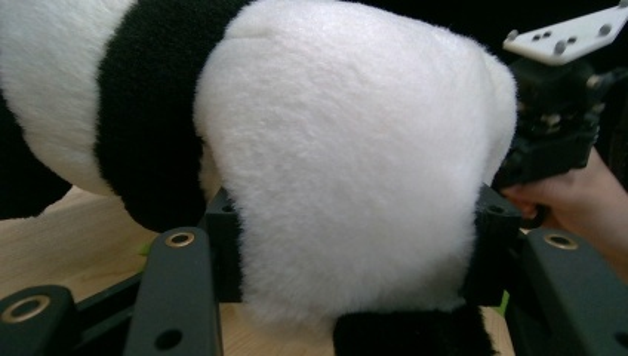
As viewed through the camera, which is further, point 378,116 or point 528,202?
point 528,202

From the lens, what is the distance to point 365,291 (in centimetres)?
7.6

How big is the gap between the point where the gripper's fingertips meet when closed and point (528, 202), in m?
0.208

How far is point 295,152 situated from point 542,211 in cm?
26.8

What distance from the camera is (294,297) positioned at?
3.02 inches

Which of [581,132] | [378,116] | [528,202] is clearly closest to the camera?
[378,116]

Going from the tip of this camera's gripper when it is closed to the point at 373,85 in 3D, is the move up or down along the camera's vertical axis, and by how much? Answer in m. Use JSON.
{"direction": "up", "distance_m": 0.022}

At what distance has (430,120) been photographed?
0.073 meters

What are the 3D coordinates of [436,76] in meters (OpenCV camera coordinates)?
(0.029, -0.024, 0.075)

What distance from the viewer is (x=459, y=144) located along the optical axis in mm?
76

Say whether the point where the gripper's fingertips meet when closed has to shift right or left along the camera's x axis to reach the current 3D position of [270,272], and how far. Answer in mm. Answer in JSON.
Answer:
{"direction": "left", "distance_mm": 20}

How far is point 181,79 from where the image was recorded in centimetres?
9.6

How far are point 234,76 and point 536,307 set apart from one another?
0.085 m

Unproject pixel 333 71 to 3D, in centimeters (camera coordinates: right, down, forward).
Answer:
(0.4, -2.4, 7.2)

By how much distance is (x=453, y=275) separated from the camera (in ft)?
0.253

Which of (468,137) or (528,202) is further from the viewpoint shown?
(528,202)

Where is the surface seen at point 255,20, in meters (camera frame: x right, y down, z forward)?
(-0.015, -0.040, 0.082)

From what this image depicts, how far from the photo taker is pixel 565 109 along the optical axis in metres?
0.203

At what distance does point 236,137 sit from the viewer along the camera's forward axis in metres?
0.078

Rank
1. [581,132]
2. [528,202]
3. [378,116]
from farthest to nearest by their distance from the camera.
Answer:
[528,202]
[581,132]
[378,116]

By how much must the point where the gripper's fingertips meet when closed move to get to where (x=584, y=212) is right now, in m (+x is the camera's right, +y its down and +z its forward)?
(0.188, 0.023, 0.122)

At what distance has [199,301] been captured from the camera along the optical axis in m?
0.053

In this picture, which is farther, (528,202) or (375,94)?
(528,202)

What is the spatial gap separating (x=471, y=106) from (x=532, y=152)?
169 millimetres

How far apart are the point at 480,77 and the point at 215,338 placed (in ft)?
0.272

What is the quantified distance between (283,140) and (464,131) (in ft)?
0.141
